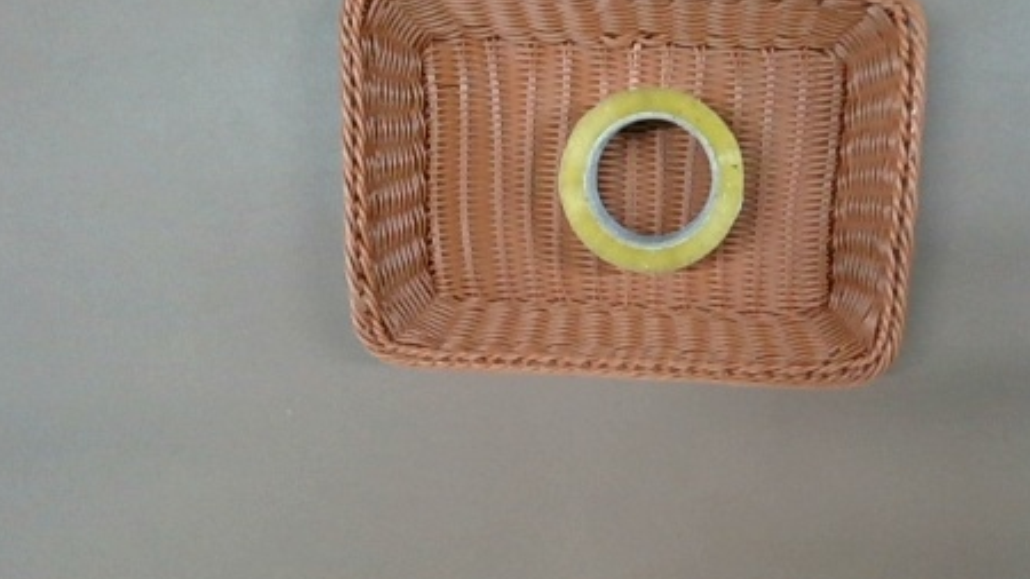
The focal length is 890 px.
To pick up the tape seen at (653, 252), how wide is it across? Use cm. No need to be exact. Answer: 11 centimetres.
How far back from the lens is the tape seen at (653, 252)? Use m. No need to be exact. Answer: 0.56 metres.
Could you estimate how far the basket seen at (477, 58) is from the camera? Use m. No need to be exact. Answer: 0.58 metres.
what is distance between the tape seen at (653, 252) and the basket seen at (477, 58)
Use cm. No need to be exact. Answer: 18 centimetres.
